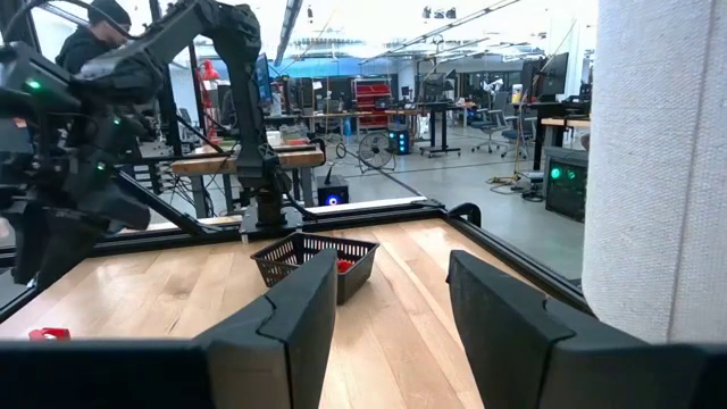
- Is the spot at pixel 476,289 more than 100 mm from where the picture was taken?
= nope
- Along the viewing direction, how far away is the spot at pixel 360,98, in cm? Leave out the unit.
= 485.6
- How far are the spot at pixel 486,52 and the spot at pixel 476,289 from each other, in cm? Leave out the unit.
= 549.5
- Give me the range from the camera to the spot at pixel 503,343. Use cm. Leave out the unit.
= 7.4
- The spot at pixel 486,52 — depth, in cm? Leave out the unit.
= 491.5
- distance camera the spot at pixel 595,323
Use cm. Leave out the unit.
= 6.5
